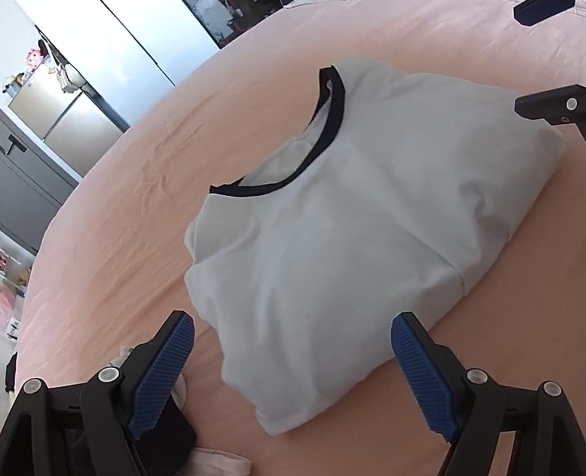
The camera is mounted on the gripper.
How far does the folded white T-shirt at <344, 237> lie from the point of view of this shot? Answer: 17.6 centimetres.
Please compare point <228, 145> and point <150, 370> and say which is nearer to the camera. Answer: Point <150, 370>.
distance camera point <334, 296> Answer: 15.5 centimetres.
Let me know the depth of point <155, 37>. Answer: 133.0 centimetres.
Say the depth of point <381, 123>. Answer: 22.1 centimetres.
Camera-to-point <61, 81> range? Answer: 112.9 centimetres.
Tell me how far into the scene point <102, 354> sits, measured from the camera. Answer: 31.6 centimetres.
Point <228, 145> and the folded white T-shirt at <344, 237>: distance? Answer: 32.8 centimetres.
